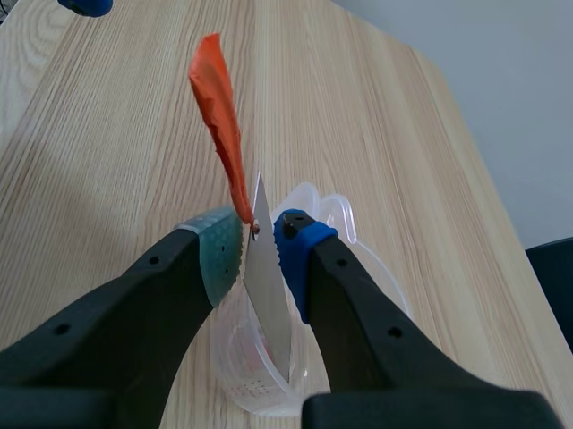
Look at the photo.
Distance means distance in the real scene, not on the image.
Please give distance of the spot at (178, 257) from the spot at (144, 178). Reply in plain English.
Measured point to point, the spot at (178, 257) and the spot at (144, 178) are 18.4 centimetres apart.
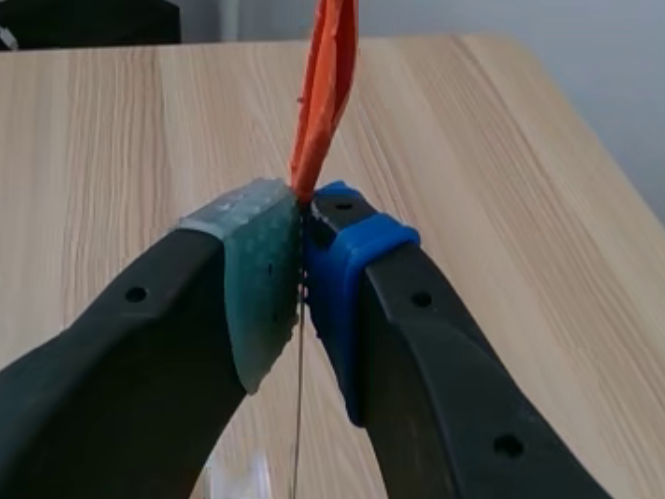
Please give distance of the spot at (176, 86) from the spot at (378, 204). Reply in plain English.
Measured point to point, the spot at (176, 86) and the spot at (378, 204) are 22.7 centimetres apart.
